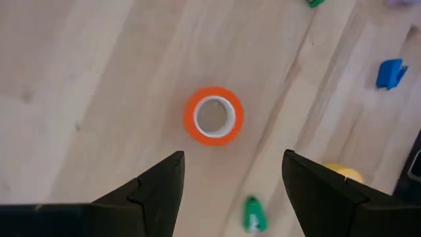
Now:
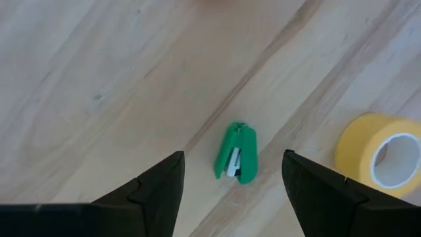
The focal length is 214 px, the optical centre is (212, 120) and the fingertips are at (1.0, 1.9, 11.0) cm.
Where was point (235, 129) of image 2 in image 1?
[249, 203]
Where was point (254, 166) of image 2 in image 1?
[265, 220]
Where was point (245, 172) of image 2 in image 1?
[261, 225]
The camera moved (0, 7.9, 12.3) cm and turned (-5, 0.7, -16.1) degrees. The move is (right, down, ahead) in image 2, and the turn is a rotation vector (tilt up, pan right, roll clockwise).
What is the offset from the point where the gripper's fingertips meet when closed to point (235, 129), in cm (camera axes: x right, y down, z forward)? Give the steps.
Same point in image 1: (249, 203)
Lens distortion: small
Without the rotation = (249, 203) rotated by (5, -0.7, 16.1) degrees = (224, 189)
Disparity in y = 189 − 129 = 60 px
Pixels from centre = 189 − 120 = 69 px
Depth = (focal length × move down − pixels from centre × move ahead) / disparity = (214 × 7.9 − 69 × 12.3) / 60 = (1690.6 − 848.7) / 60 = 841.9 / 60 = 14.0 cm
Right of the camera = (x − centre x) × depth / focal length = (235 − 212) × 14.0 / 214 = 1.5 cm
Down from the camera = (y − centre y) × depth / focal length = (129 − 120) × 14.0 / 214 = 0.6 cm
From the fingertips = (right, down, depth) − fingertips = (1.5, 0.6, 14.0) − (1.0, 1.9, 11.0) = (0.5, -1.3, 3.0) cm
Between the fingers? no
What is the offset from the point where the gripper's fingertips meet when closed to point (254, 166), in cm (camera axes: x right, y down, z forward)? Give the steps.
Same point in image 1: (265, 220)
Lens distortion: small
Without the rotation = (265, 220) rotated by (5, -0.7, 16.1) degrees = (234, 208)
Disparity in y = 208 − 166 = 42 px
Pixels from centre = 208 − 120 = 88 px
Depth = (focal length × move down − pixels from centre × move ahead) / disparity = (214 × 7.9 − 88 × 12.3) / 42 = (1690.6 − 1082.4) / 42 = 608.2 / 42 = 14.5 cm
Right of the camera = (x − centre x) × depth / focal length = (254 − 212) × 14.5 / 214 = 2.8 cm
Down from the camera = (y − centre y) × depth / focal length = (166 − 120) × 14.5 / 214 = 3.1 cm
From the fingertips = (right, down, depth) − fingertips = (2.8, 3.1, 14.5) − (1.0, 1.9, 11.0) = (1.8, 1.2, 3.5) cm
Between the fingers? no
